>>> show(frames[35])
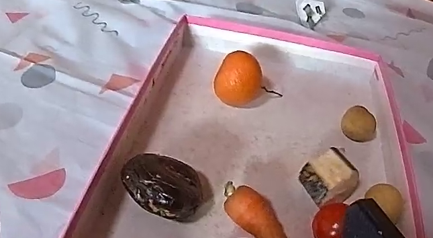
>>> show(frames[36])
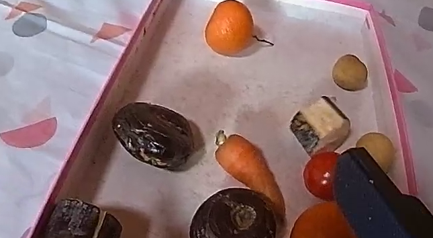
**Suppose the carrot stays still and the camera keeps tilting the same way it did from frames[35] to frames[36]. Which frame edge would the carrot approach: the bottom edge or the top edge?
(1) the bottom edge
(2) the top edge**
(2)

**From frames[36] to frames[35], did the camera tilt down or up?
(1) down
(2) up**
(2)

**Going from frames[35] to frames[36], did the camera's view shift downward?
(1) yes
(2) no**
(1)

